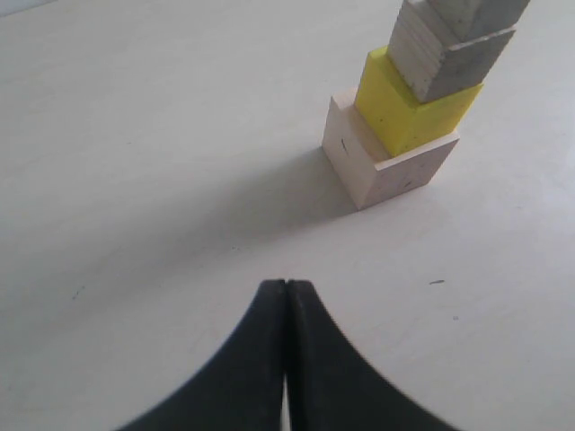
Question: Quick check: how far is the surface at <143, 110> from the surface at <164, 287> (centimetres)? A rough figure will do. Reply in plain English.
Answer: The segment joining the surface at <143, 110> and the surface at <164, 287> has a length of 19 centimetres.

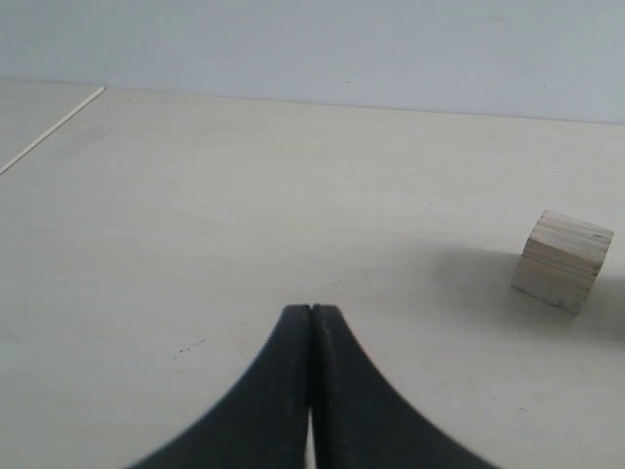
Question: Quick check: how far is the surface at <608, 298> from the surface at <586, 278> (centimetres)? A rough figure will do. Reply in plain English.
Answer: The segment joining the surface at <608, 298> and the surface at <586, 278> has a length of 5 centimetres.

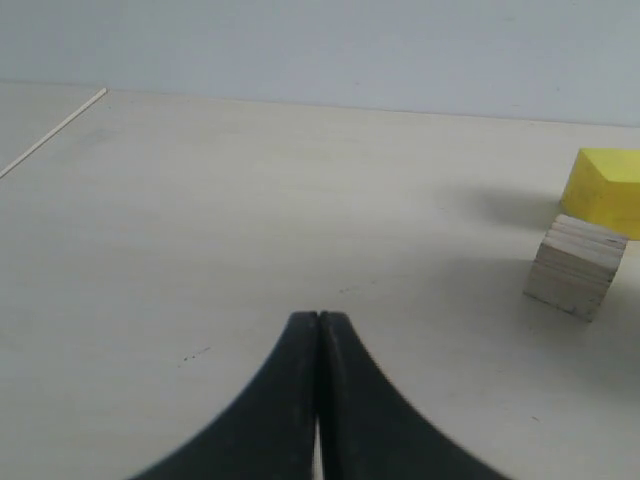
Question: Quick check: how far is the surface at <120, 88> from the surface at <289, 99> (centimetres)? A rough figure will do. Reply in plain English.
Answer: The segment joining the surface at <120, 88> and the surface at <289, 99> has a length of 24 centimetres.

